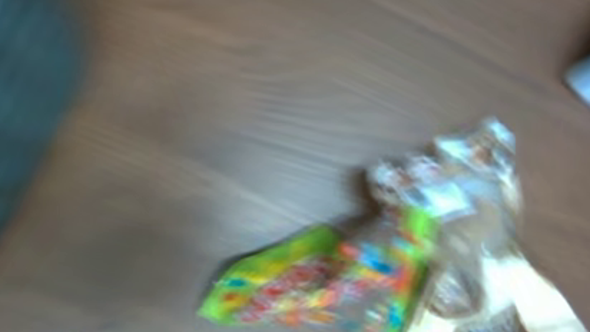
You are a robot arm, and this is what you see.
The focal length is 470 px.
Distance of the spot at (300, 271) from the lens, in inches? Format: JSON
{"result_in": 14.6}

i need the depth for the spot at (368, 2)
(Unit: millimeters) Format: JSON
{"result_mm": 464}

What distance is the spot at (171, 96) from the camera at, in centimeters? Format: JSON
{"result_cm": 41.9}

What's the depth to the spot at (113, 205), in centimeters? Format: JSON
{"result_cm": 40.1}

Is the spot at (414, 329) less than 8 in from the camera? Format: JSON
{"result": false}

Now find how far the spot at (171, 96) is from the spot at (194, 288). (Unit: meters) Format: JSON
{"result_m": 0.176}

